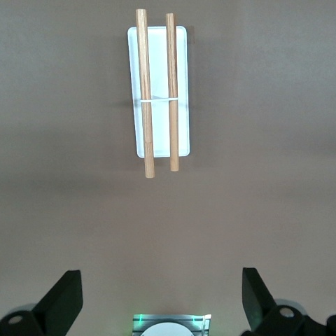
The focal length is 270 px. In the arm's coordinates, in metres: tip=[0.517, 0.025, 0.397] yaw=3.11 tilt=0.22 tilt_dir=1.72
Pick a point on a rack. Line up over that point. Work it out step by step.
Rack: pixel (159, 91)
Where the gripper would land: (166, 144)
Gap right in the image ≈ -0.008 m
Gap up in the image ≈ 0.098 m
Image right, in the arm's axes = (cos(yaw), sin(yaw)) = (cos(3.11), sin(3.11)) = (-1.000, 0.032)
Image up, in the arm's axes = (-sin(yaw), cos(yaw)) = (-0.032, -1.000)
Move = gap right × image right + gap up × image up = -0.008 × (-1.000, 0.032) + 0.098 × (-0.032, -1.000) = (0.005, -0.098) m
Target = tip + move = (0.517, 0.025) + (0.005, -0.098) = (0.522, -0.073) m
Length of the move = √(0.005² + (-0.098)²) = 0.098 m
Lined up before moving (within 0.02 m)? 0.098 ≥ 0.02, so no
